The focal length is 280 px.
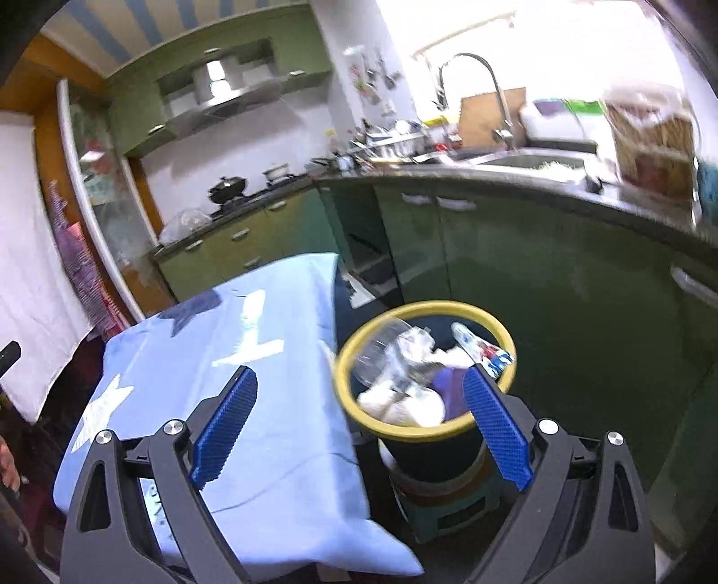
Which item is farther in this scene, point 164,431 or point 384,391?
point 384,391

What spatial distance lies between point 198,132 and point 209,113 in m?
0.334

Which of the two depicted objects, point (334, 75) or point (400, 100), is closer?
point (400, 100)

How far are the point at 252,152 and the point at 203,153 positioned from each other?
0.433 meters

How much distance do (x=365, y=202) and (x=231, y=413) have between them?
124.2 cm

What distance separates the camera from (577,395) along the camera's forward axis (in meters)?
0.498

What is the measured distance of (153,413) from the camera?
31.1 centimetres

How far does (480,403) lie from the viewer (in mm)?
94

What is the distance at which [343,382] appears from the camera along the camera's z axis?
328 mm

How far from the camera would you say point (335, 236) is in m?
2.012

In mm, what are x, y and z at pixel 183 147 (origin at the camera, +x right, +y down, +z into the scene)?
(-1442, -1248, 1745)

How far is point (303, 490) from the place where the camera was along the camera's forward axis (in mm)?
187

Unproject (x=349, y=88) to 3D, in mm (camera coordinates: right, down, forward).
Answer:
(-45, -1591, 1689)

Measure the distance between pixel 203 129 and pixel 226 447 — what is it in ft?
8.327

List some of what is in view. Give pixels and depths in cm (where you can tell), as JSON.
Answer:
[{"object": "clear cup", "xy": [382, 348]}, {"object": "yellow-rimmed bin", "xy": [417, 432], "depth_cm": 24.4}, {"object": "sink", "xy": [530, 160], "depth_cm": 72.4}]

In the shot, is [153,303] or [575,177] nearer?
[575,177]

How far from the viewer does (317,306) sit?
17.41 inches

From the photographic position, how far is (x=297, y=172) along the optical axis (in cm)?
220.7
